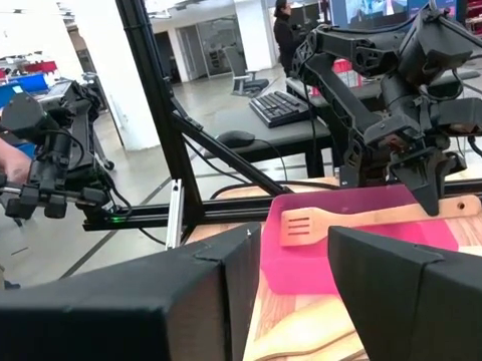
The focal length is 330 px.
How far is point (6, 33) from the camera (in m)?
4.149
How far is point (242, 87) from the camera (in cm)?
463.6
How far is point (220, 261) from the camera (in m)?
0.061
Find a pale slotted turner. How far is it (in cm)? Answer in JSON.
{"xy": [306, 222], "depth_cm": 55.0}
